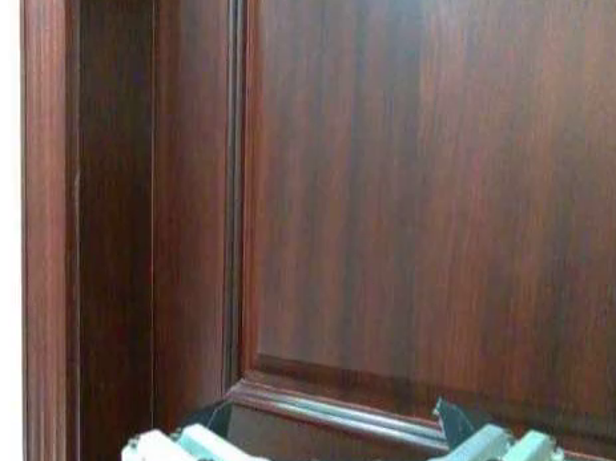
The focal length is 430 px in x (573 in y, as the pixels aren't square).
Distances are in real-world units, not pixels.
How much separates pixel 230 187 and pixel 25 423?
0.302m

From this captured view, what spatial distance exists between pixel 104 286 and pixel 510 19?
0.456m

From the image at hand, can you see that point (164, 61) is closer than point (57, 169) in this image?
No

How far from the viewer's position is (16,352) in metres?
0.517

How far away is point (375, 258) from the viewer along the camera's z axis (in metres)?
0.409

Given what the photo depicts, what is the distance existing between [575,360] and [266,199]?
307 mm

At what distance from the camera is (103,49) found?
0.498m

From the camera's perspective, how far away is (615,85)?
0.320 meters

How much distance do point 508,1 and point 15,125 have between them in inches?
21.91

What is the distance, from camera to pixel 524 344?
34.3cm

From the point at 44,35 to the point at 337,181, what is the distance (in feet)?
1.101

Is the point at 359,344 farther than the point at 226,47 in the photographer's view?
No

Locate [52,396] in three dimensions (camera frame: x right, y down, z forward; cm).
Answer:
(-27.8, 13.6, 46.4)

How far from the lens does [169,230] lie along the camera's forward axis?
1.756ft

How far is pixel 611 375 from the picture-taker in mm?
313

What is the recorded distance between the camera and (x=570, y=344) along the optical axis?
327mm

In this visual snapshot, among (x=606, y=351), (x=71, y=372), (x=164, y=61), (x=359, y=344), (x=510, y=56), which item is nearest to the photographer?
(x=606, y=351)

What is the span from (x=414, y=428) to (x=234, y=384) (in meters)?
0.206

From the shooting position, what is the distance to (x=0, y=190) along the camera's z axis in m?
0.552

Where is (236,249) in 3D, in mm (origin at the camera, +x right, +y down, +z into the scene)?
(-80, 16, 488)

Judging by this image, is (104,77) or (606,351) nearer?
(606,351)

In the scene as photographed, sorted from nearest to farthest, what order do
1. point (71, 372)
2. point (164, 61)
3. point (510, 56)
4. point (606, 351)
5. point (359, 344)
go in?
point (606, 351)
point (510, 56)
point (359, 344)
point (71, 372)
point (164, 61)

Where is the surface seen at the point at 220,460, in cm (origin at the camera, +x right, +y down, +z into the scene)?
(-2.7, 5.4, 13.1)
